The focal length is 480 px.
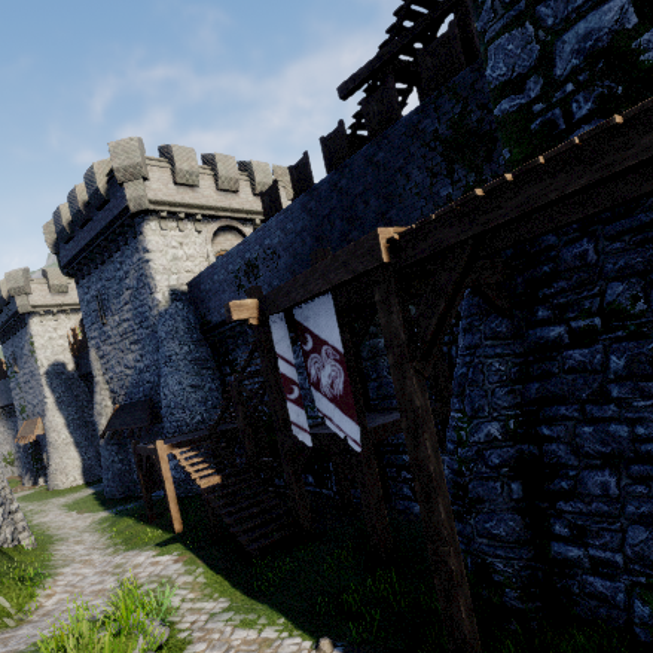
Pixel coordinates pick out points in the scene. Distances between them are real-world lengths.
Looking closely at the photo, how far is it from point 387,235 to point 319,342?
272cm

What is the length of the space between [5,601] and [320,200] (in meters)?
14.0

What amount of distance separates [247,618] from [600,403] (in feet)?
23.0

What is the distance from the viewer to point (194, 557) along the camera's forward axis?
12.3 metres

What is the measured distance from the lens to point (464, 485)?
7.67 meters

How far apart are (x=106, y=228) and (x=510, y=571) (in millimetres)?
23857

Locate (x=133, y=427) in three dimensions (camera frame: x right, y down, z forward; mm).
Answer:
(-10108, 5281, 23545)

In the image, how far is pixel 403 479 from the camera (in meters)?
14.2

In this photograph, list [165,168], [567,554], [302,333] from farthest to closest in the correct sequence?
[165,168], [302,333], [567,554]

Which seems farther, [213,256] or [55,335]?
[55,335]

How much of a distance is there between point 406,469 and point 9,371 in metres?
41.2

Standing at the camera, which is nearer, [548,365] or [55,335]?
[548,365]

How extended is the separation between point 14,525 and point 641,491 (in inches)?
738

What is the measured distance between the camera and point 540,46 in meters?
7.56

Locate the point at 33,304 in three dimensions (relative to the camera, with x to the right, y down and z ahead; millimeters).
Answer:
(-22802, -1692, 35512)

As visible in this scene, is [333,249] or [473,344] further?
[333,249]

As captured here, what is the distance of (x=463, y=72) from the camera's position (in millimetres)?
11018

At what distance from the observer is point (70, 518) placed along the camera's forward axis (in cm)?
2287

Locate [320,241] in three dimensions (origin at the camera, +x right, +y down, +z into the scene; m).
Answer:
(-0.25, -2.55, 15.20)

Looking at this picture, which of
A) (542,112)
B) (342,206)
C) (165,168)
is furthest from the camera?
(165,168)

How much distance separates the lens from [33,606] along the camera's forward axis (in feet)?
35.5

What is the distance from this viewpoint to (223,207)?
2572 centimetres

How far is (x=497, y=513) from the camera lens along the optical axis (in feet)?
23.6
